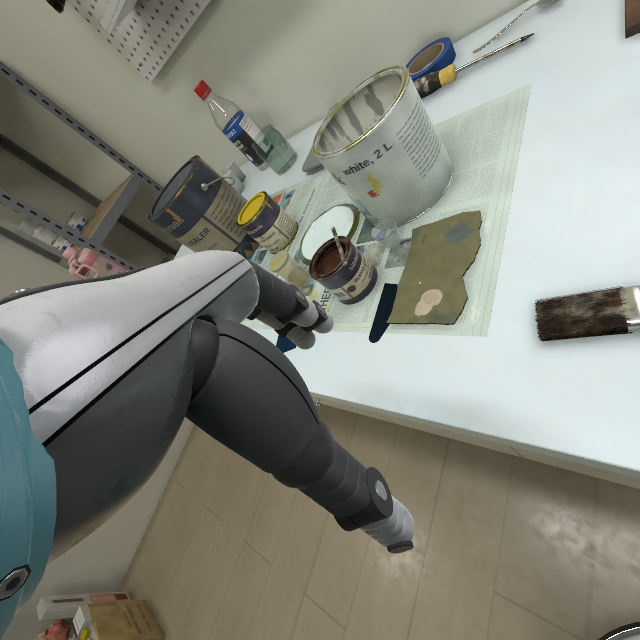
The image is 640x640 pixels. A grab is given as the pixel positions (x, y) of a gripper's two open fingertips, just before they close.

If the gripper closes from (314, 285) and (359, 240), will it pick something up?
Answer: Yes

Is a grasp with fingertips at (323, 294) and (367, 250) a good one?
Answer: Yes

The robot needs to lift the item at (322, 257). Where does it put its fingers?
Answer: [[318, 292], [364, 244]]

